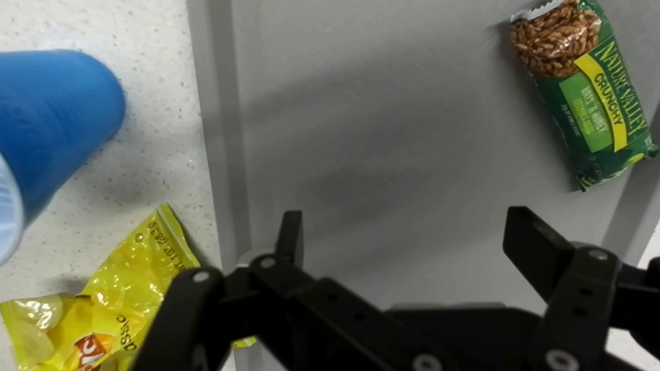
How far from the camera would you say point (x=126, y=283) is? Approx. 25.7 cm
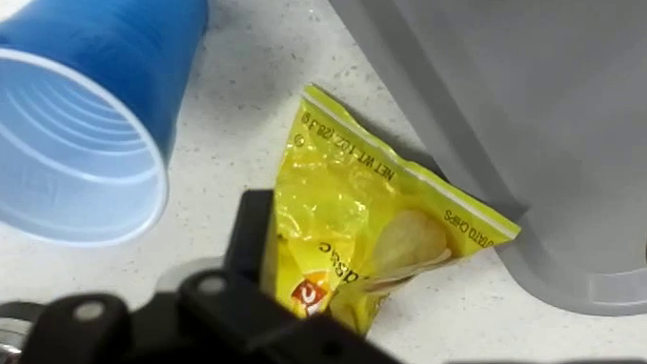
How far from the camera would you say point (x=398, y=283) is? Approx. 39.6 cm
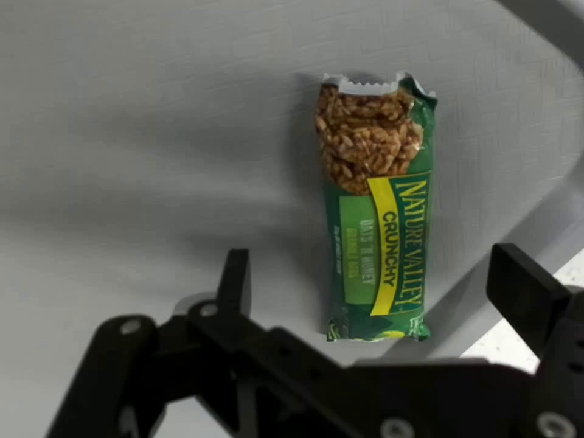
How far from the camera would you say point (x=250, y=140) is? Approx. 18.9 cm
